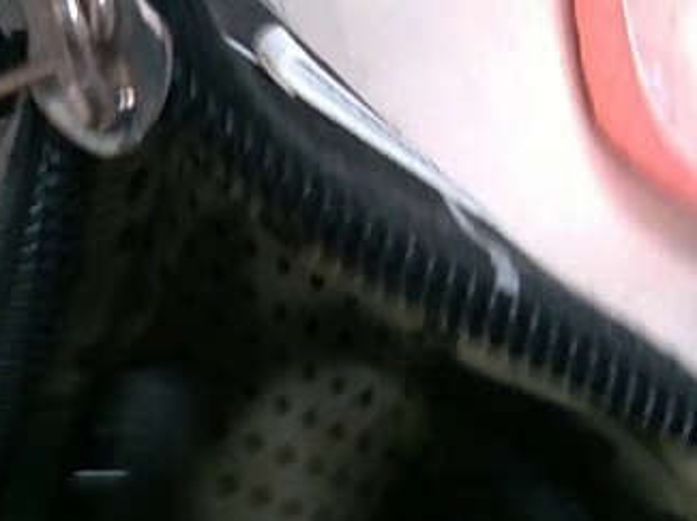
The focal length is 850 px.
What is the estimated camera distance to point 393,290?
0.213ft

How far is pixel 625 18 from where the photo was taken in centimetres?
29.3

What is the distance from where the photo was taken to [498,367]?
2.72 inches

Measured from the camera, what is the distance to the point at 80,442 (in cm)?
6.4

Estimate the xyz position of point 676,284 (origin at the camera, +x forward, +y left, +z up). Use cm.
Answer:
(33.4, -11.9, -0.9)

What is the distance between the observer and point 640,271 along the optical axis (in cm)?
31.8

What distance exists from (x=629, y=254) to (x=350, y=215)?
0.890ft

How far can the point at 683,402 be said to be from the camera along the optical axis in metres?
0.07

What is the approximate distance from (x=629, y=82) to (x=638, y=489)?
0.24 meters

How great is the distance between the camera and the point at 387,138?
76 mm

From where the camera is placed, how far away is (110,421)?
6.6 centimetres

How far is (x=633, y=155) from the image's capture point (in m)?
0.29

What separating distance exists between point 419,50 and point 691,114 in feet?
0.50

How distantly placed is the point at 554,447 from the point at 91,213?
43mm

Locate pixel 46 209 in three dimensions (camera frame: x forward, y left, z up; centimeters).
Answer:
(6.0, 2.2, 0.4)

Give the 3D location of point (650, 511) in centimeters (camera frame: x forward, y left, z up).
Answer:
(7.3, -2.4, -2.1)
